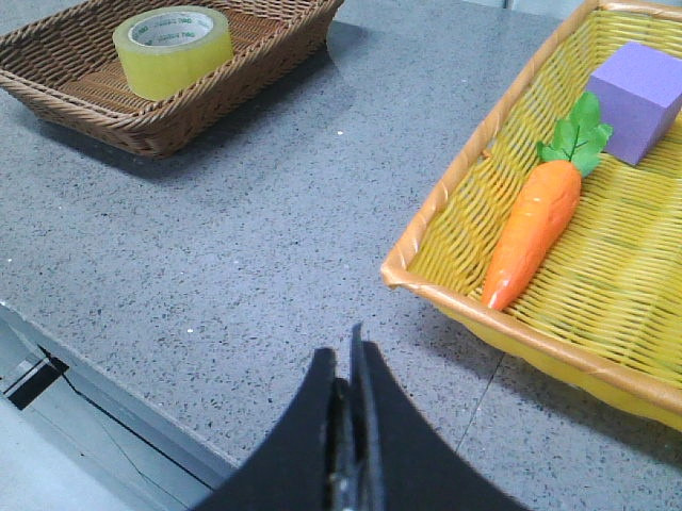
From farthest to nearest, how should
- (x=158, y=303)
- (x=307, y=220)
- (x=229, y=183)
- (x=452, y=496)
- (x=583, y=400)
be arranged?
(x=229, y=183) > (x=307, y=220) > (x=158, y=303) > (x=583, y=400) > (x=452, y=496)

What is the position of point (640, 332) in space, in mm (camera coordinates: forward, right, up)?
(314, 180, -53)

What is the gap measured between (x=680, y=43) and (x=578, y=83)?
0.091 m

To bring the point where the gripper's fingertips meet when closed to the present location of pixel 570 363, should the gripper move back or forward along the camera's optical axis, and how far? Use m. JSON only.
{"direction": "forward", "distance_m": 0.123}

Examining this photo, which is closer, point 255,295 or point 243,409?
point 243,409

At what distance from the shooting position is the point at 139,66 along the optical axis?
0.491 metres

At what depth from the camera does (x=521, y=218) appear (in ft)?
1.131

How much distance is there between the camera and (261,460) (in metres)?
0.072

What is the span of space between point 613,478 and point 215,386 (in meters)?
0.217

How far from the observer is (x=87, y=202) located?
0.433m

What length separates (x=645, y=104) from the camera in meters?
0.382

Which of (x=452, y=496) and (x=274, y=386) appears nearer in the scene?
(x=452, y=496)

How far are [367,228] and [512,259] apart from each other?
0.115 metres

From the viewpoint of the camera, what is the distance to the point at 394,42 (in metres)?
0.621

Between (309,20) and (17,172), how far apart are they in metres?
0.304

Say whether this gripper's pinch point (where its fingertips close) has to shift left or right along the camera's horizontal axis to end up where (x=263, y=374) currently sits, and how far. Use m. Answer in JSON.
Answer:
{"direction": "left", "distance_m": 0.047}

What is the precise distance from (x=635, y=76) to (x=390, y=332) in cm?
26.9

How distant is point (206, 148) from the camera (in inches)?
18.93

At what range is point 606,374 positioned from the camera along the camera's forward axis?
0.232 metres

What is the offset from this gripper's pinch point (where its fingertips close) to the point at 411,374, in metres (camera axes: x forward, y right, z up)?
(0.193, 0.041, -0.045)

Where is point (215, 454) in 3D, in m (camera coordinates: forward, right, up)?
(0.282, -0.065, -0.113)

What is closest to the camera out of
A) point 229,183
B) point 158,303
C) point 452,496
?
point 452,496

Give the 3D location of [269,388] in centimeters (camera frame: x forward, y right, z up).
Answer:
(30.8, -4.0, -8.5)

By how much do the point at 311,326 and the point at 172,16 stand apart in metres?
0.376

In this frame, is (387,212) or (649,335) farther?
(387,212)

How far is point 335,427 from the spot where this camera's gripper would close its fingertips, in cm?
3.1

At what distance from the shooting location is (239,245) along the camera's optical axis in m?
0.392
